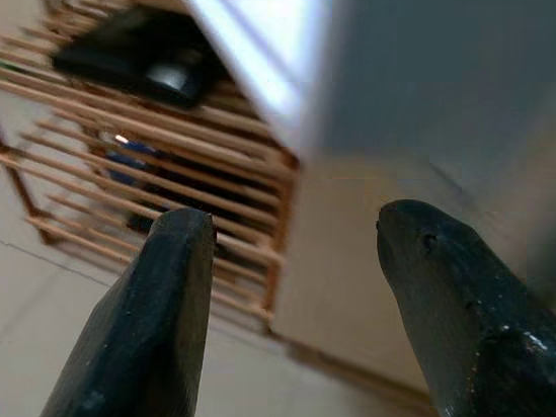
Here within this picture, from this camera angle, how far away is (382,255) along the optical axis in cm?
10.1

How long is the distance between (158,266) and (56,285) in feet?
3.084

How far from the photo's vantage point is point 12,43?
0.708 metres

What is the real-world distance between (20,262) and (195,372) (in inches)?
39.55

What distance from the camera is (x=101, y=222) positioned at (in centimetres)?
98.0

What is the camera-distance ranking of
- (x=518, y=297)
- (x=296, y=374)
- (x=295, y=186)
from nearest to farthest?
(x=518, y=297), (x=295, y=186), (x=296, y=374)

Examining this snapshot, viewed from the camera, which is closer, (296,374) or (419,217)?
(419,217)

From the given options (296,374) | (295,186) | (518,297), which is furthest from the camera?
(296,374)

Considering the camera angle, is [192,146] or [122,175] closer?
[192,146]

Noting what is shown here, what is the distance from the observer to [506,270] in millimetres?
69

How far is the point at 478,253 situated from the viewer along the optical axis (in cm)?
7.1

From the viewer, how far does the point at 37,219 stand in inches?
34.99

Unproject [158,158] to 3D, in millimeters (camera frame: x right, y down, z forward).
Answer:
(-235, -99, 799)

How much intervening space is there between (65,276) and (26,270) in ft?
0.290

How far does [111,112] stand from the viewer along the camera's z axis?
1.957ft

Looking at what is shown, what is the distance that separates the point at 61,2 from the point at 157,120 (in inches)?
16.42

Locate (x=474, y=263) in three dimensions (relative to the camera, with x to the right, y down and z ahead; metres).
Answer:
(0.032, 0.009, 0.069)

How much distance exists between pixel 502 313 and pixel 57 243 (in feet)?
3.456

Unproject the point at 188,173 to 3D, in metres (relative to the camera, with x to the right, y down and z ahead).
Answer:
(-0.166, -0.065, 0.758)

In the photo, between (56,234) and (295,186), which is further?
(56,234)

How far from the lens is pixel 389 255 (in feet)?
0.314

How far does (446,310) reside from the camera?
0.231 feet

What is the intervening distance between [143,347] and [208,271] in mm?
34
